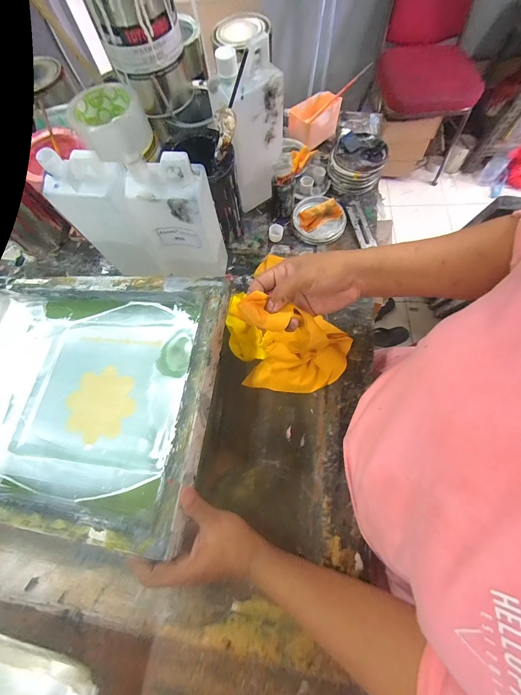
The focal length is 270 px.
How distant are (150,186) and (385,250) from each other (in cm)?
29.2

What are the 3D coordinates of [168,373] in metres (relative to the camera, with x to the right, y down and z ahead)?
(-0.137, 0.039, 0.406)

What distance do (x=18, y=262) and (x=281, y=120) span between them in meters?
0.560

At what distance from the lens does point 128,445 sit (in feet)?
1.244

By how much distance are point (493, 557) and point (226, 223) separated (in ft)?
1.619

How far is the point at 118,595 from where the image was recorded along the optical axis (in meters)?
0.368

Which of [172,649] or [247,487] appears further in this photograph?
[247,487]

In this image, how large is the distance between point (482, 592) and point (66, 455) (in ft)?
1.539

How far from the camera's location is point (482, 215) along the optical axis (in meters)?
0.799

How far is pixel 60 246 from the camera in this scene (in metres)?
0.553

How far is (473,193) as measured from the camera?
5.214 ft

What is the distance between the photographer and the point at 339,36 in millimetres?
1356

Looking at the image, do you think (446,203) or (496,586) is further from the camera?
(446,203)

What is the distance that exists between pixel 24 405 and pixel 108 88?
479mm

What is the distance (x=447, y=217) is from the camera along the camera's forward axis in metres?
1.602

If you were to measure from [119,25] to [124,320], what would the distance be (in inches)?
14.41

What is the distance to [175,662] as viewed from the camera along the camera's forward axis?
1.112ft

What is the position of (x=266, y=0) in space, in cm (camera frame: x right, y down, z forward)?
(2.4, -146.2, 114.9)

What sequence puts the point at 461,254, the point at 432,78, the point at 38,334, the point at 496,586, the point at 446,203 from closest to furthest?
1. the point at 496,586
2. the point at 461,254
3. the point at 38,334
4. the point at 432,78
5. the point at 446,203

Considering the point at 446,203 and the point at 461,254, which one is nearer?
the point at 461,254

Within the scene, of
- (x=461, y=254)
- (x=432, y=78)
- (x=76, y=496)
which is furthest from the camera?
(x=432, y=78)

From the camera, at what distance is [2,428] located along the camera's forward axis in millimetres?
424

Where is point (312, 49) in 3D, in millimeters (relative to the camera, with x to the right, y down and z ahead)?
(270, -1533, 1405)
